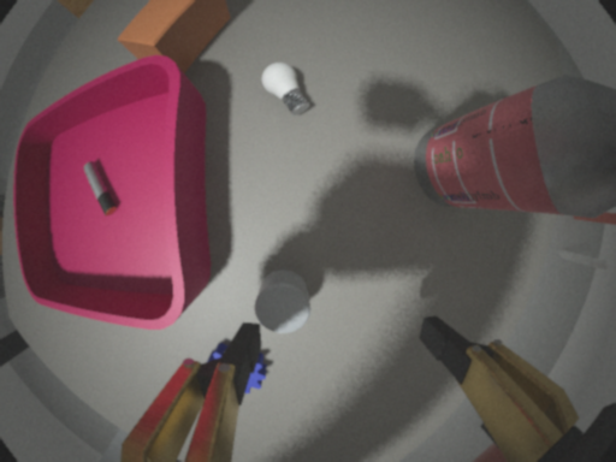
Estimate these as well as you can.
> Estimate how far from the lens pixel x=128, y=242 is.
12.5 cm
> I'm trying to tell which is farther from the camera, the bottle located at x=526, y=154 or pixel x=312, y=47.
pixel x=312, y=47
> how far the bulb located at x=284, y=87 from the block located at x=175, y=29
7.8 cm
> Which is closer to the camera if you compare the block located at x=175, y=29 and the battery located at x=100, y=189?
the block
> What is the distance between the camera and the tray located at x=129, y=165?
11.9 cm
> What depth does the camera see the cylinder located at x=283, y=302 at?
11.4 cm
